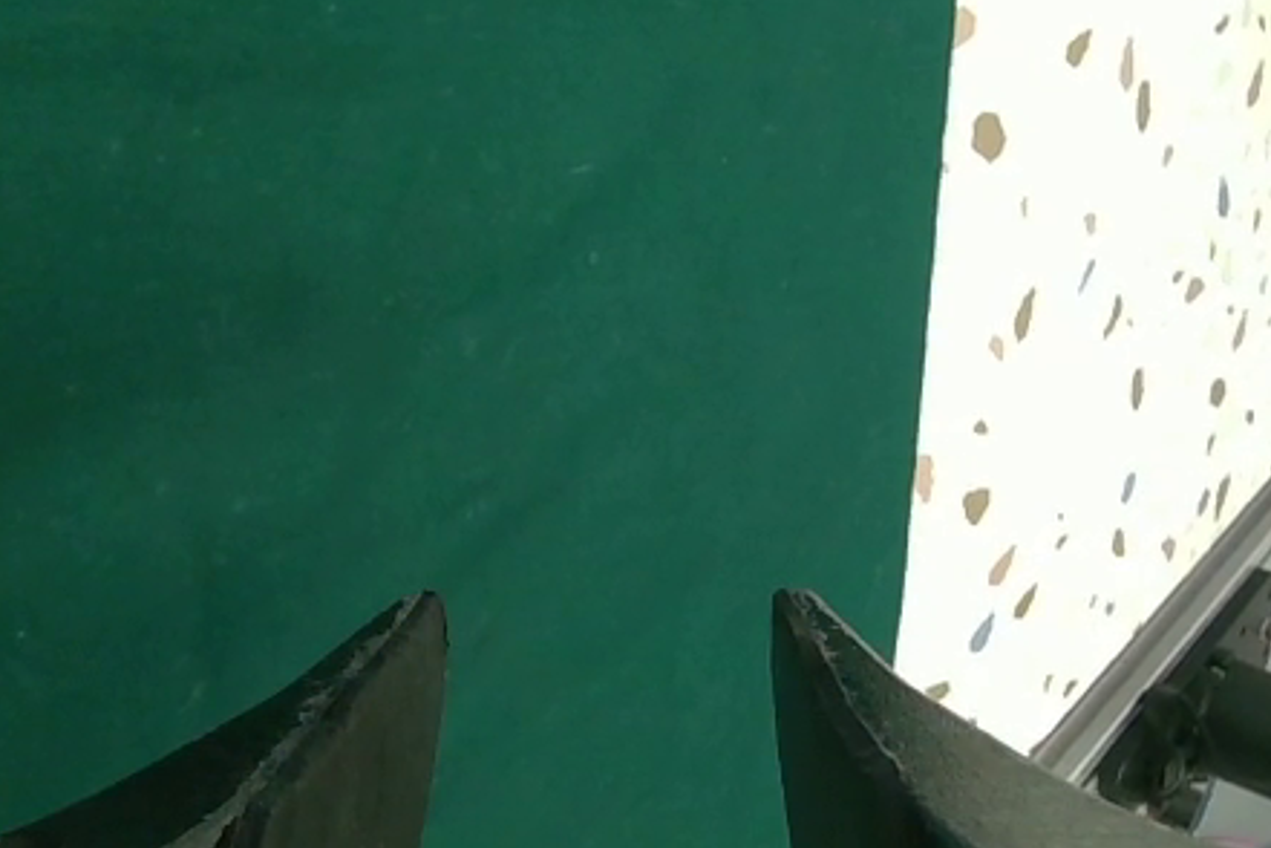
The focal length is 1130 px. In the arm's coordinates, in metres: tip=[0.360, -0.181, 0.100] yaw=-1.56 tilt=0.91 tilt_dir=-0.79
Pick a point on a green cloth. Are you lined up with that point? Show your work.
Green cloth: pixel (338, 165)
Going straight down, the gripper lands at: (311, 464)
Gap right in the picture ≈ 0.009 m
Gap up in the picture ≈ 0.054 m
Picture right, in the arm's axes = (cos(yaw), sin(yaw)) = (cos(-1.56), sin(-1.56)) = (0.011, -1.000)
Picture up, in the arm's axes = (-sin(yaw), cos(yaw)) = (1.000, 0.011)
Move = gap right × picture right + gap up × picture up = 0.009 × (0.011, -1.000) + 0.054 × (1.000, 0.011) = (0.054, -0.008) m
Target = tip + move = (0.360, -0.181) + (0.054, -0.008) = (0.414, -0.189) m
Distance to move = √(0.054² + (-0.008)²) = 0.055 m
Lined up (within 0.02 m)? 0.055 ≥ 0.02, so no
